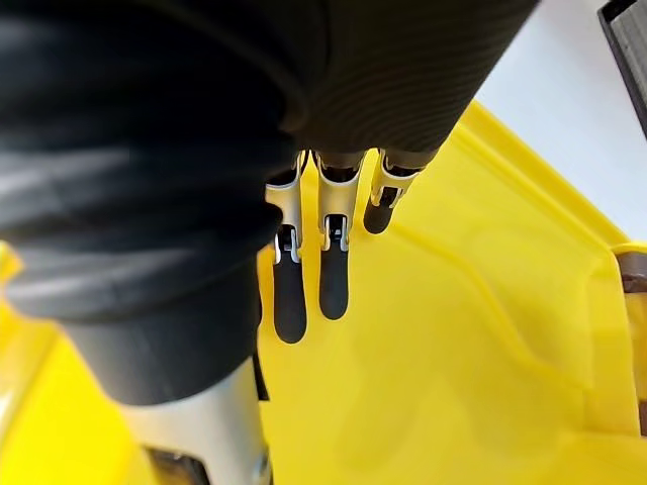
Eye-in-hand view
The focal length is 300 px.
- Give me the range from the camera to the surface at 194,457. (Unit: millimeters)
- 62 millimeters
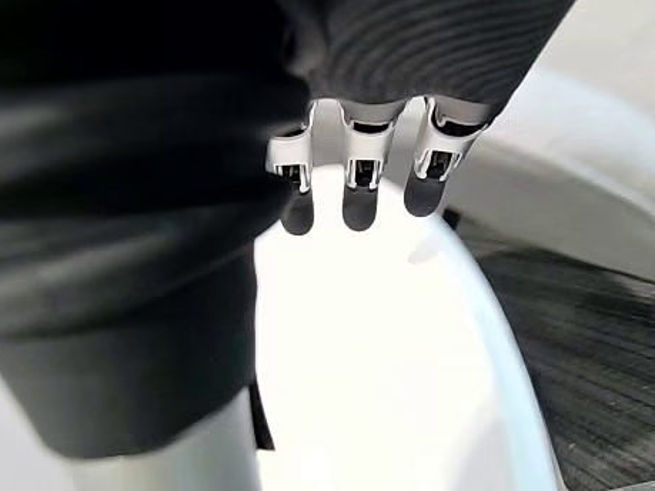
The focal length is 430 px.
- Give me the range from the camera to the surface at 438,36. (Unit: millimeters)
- 68 millimeters
